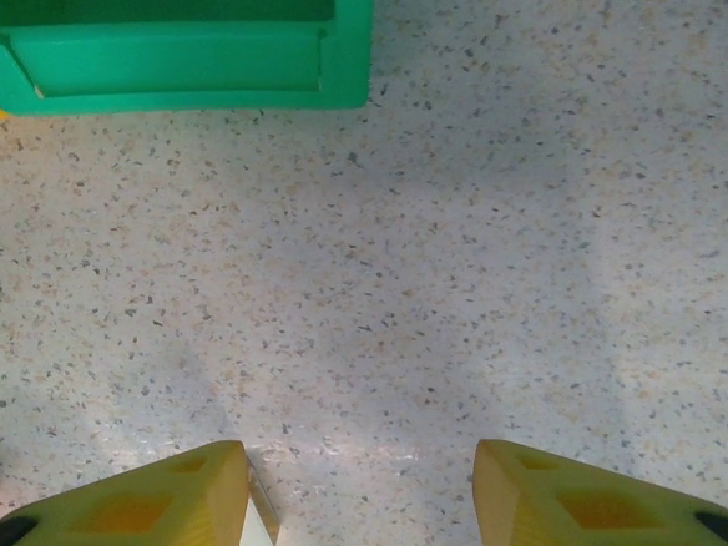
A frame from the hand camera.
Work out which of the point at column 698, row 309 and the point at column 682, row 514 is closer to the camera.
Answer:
The point at column 682, row 514 is closer.
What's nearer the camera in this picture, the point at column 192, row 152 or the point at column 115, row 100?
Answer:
It's the point at column 115, row 100.
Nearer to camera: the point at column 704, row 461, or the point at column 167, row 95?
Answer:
The point at column 167, row 95 is nearer.
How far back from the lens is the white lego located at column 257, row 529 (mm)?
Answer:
About 195 millimeters from the camera.
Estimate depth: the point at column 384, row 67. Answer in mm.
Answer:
188 millimeters.
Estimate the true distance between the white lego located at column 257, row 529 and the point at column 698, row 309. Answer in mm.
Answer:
Best guess: 202 millimeters.
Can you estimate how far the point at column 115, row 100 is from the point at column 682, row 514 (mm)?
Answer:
About 175 millimeters.
